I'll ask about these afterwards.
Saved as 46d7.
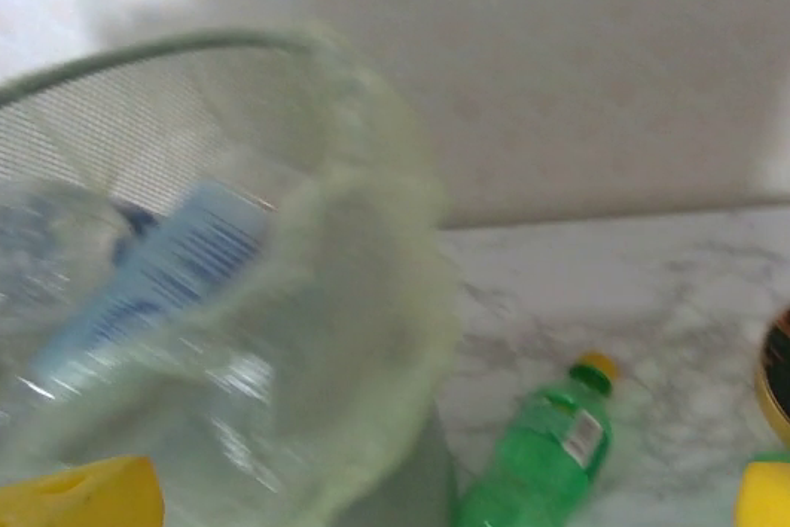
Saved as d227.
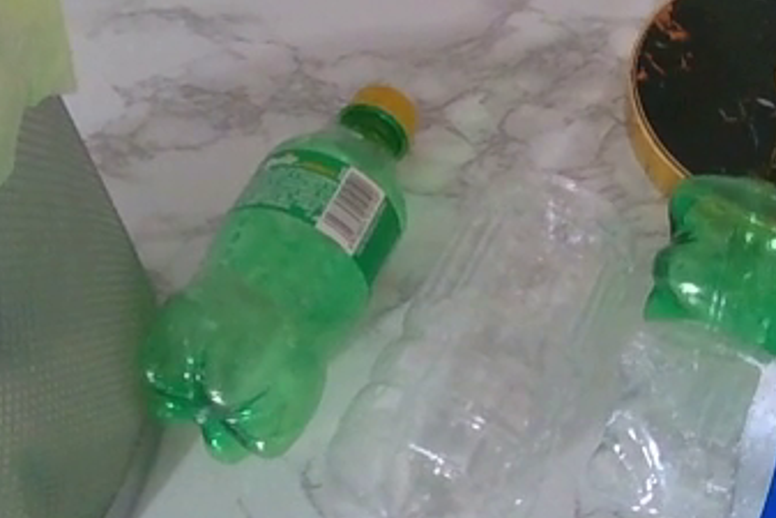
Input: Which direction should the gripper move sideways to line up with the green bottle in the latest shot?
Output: left
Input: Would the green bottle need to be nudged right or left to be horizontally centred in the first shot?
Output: left
